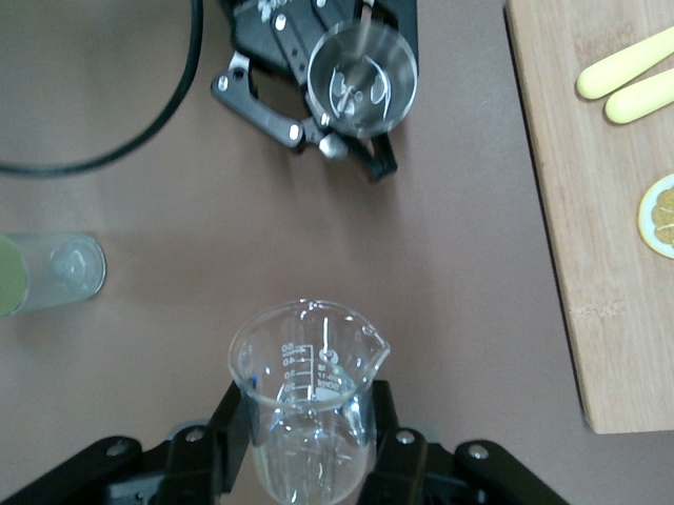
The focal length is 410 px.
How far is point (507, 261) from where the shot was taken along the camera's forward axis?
0.32 m

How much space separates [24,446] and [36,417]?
4.1cm

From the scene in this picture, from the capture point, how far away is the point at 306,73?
193mm

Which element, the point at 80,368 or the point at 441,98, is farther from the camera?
the point at 80,368

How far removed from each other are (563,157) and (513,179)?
0.04 meters

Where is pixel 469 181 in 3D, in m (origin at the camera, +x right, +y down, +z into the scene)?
(0.102, -0.057, 0.320)

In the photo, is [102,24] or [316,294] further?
[102,24]

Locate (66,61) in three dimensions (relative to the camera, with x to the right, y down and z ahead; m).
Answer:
(-0.275, -0.194, 0.406)

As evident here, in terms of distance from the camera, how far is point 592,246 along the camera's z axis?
28.7 cm

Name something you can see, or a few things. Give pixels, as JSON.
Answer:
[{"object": "clear glass beaker", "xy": [309, 406]}]

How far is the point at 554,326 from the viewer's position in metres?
0.31

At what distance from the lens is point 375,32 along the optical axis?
0.19 m

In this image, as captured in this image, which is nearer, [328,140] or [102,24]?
[328,140]

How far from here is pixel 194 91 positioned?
374 millimetres

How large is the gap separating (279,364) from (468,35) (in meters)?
0.29

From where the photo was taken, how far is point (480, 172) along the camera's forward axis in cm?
31.8

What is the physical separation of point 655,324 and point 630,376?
0.133 ft

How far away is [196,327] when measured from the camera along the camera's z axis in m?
0.39
